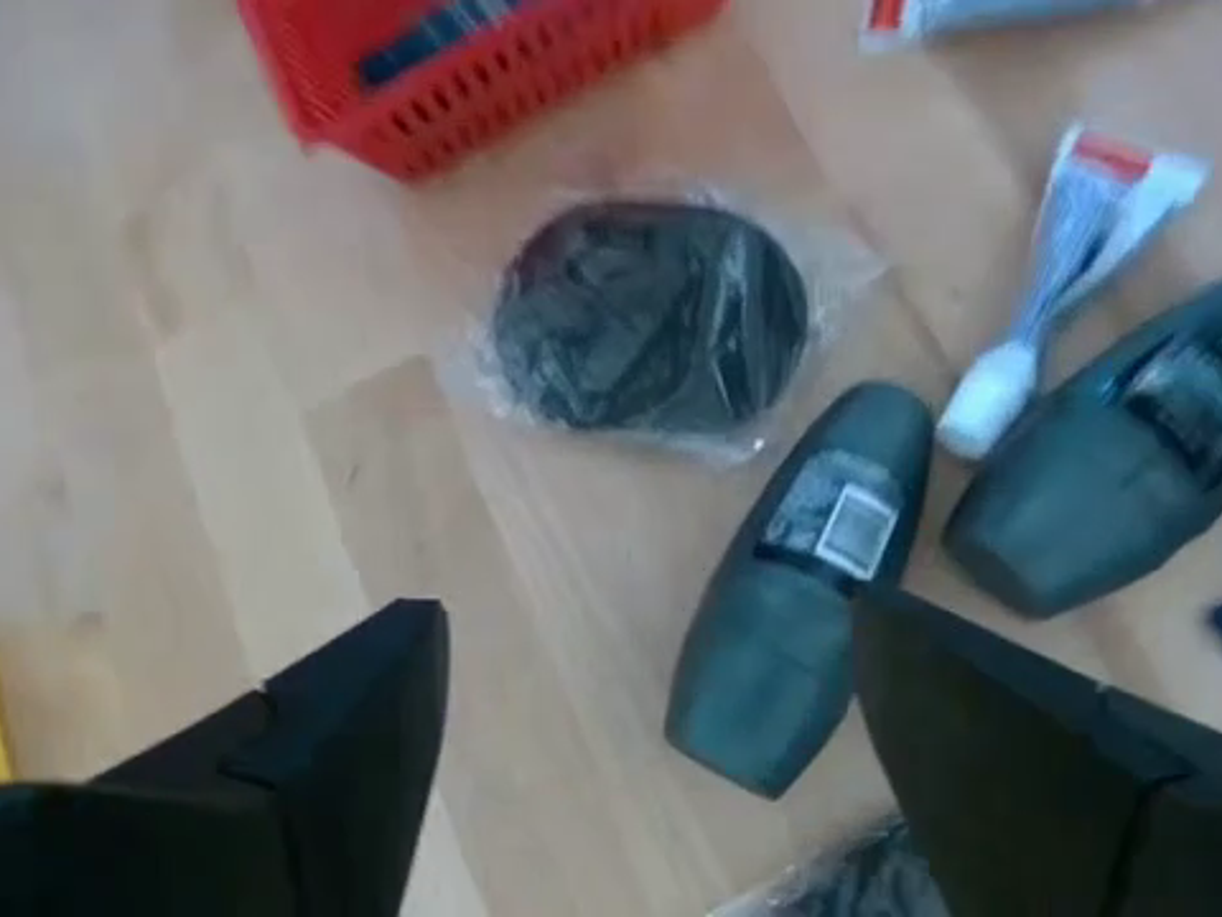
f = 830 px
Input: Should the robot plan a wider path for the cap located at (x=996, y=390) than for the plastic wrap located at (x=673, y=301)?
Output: no
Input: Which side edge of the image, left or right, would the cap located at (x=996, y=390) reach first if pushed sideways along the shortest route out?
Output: right
